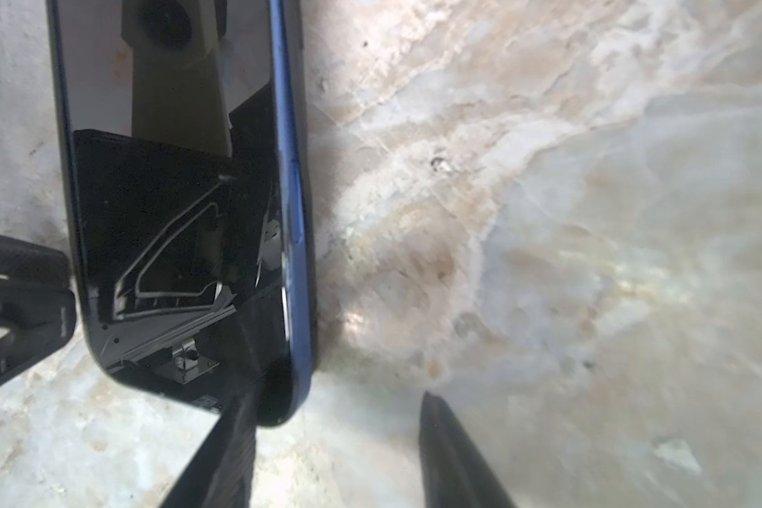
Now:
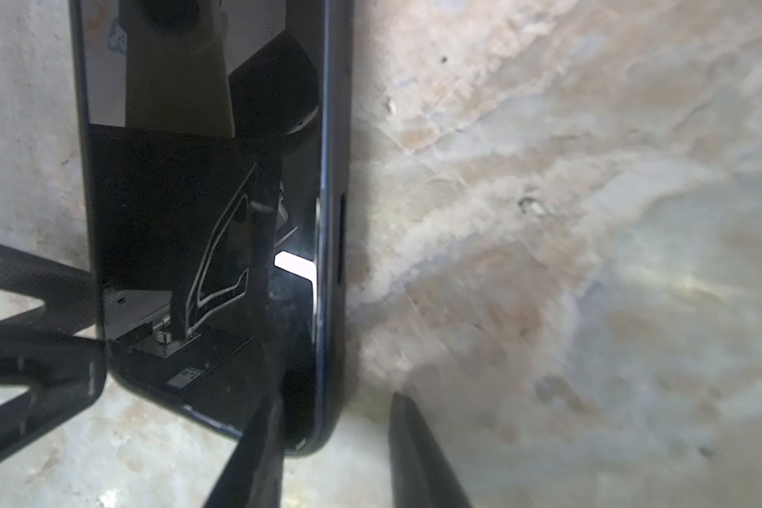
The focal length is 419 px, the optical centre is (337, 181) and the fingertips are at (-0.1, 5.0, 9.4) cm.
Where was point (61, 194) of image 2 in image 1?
[28, 183]
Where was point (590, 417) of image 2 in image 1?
[498, 345]
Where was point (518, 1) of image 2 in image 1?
out of view
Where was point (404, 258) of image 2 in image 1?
[340, 218]
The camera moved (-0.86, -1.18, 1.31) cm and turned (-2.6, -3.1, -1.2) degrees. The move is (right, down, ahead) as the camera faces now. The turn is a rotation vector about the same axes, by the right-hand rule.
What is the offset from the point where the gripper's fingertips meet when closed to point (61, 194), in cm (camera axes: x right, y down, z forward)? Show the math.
Match in image 1: (28, 183)
Lens distortion: small
With the camera's turn undone = (28, 183) rotated by (2.6, 3.1, 1.2) degrees = (62, 158)
Shift in y = 158 − 194 = -36 px
Pixels from centre = 158 − 181 = -23 px
Depth = (focal length × move down − pixels from centre × move ahead) ÷ shift = (419 × (-1.18) − (-23) × 1.31) ÷ (-36) = (-494.42 − (-30.13)) ÷ (-36) = -464.29 ÷ (-36) = 12.9 cm
Right of the camera = (x − centre x) × depth ÷ focal length = (61 − 337) × 12.9 ÷ 419 = -8.5 cm
Down from the camera = (y − centre y) × depth ÷ focal length = (194 − 181) × 12.9 ÷ 419 = 0.4 cm
From the fingertips = (right, down, depth) − fingertips = (-8.5, 0.4, 12.9) − (-0.1, 5.0, 9.4) = (-8.4, -4.6, 3.5) cm
Would closing now pinch that exact spot? no
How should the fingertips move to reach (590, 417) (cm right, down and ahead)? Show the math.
Match in image 1: (498, 345)
Lens distortion: small
With the camera's turn undone = (498, 345) rotated by (2.6, 3.1, 1.2) degrees = (518, 330)
Shift in y = 330 − 417 = -87 px
Pixels from centre = 330 − 181 = 149 px
Depth = (focal length × move down − pixels from centre × move ahead) ÷ shift = (419 × (-1.18) − 149 × 1.31) ÷ (-87) = (-494.42 − 195.19) ÷ (-87) = -689.61 ÷ (-87) = 7.9 cm
Right of the camera ≈ 4.8 cm
Down from the camera ≈ 4.2 cm
From the fingertips = (right, down, depth) − fingertips = (4.8, 4.2, 7.9) − (-0.1, 5.0, 9.4) = (4.9, -0.8, -1.5) cm
Would closing now pinch that exact spot? maybe
